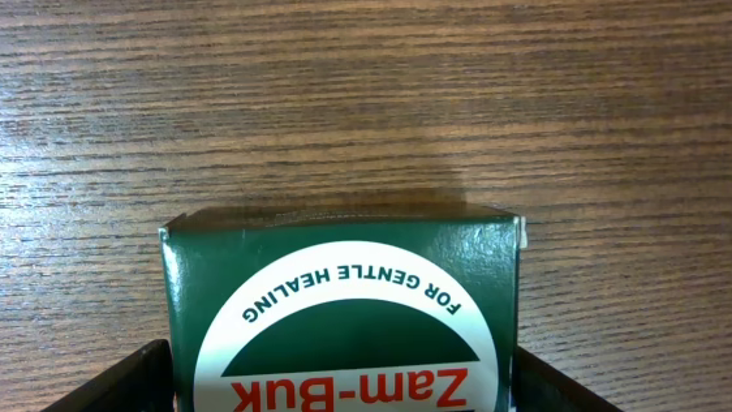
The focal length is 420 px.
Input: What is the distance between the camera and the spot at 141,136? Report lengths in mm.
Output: 94 millimeters
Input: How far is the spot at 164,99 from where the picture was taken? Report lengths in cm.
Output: 9.4 centimeters
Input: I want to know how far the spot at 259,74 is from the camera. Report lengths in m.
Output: 0.096 meters
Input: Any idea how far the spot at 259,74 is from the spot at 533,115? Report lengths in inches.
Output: 2.6 inches
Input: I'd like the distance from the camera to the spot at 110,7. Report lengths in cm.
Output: 9.0 centimeters
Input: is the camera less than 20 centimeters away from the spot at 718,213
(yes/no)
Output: yes
